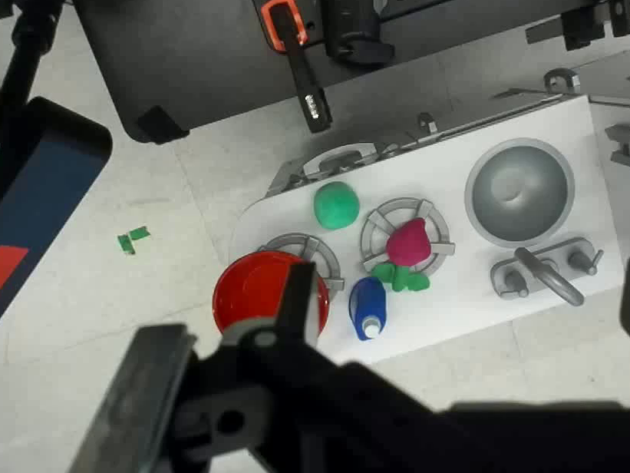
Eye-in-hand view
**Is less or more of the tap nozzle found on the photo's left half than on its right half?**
less

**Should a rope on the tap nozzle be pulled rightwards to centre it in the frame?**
no

